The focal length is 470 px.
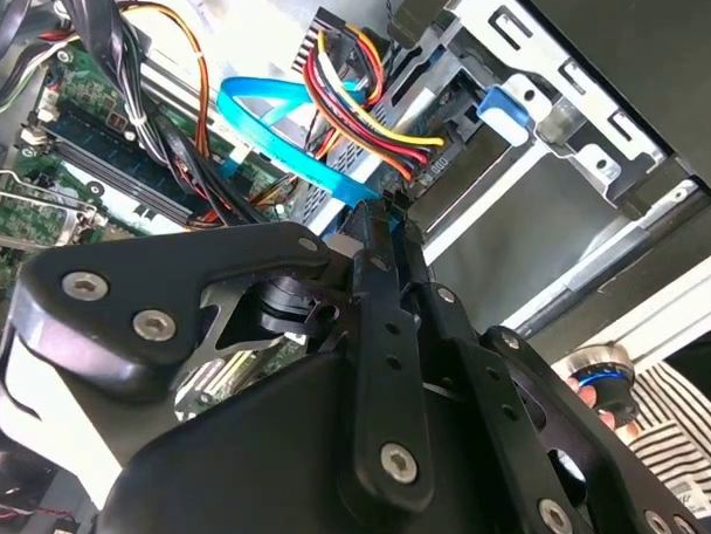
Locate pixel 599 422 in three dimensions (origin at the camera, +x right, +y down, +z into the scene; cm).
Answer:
(5.3, 3.3, 10.0)

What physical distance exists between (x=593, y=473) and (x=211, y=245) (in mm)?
87

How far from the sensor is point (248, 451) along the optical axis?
62 millimetres

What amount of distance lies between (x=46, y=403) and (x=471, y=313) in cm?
20.3

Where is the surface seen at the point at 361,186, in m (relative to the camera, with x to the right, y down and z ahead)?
(0.002, -0.028, 0.163)

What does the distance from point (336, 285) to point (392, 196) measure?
5.5cm

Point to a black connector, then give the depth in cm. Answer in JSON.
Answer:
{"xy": [430, 163], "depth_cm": 14.6}

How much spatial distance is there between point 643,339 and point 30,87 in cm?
51.9

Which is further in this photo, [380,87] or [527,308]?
[380,87]

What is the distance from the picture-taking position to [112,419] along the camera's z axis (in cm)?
6.4

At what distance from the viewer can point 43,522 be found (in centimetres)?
30.1

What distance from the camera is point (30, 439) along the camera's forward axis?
0.074 meters

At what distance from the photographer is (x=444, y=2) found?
114mm

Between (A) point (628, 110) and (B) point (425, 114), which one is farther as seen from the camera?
(B) point (425, 114)

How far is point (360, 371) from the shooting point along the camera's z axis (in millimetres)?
76

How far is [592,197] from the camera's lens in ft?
0.661

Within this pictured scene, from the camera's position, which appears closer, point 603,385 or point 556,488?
point 556,488

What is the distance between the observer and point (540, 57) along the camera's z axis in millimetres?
122
